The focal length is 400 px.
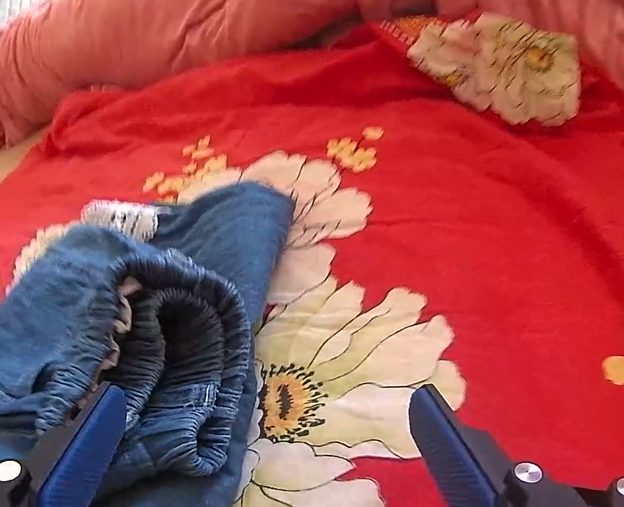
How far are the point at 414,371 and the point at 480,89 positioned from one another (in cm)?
25.0

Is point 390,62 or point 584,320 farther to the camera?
point 390,62

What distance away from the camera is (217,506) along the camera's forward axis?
5.09 inches

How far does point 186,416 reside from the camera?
136 mm

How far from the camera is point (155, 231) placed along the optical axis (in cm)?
24.9

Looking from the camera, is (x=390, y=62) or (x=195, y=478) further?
(x=390, y=62)

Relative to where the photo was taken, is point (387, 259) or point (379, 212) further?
point (379, 212)

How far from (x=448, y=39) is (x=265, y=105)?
0.664 ft

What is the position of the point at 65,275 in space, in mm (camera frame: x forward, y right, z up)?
(207, -148, -11)

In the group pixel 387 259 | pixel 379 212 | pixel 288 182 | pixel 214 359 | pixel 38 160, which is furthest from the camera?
pixel 38 160

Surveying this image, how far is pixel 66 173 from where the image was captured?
43.0 centimetres

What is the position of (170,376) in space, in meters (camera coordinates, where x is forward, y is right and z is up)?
(0.152, -0.058, -0.051)

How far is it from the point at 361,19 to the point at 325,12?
41 mm

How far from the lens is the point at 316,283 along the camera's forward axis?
0.739 feet

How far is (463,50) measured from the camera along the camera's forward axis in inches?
11.80

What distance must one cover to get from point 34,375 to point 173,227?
0.132 m

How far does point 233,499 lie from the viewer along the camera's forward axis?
136 mm

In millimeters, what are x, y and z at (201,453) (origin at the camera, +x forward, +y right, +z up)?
(135, -41, -77)

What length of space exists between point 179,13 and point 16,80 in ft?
1.332

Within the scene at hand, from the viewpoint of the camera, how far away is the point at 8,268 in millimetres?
308

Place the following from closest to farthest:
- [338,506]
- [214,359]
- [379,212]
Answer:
1. [338,506]
2. [214,359]
3. [379,212]

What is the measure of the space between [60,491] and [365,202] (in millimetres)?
241

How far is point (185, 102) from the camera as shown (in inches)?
16.98
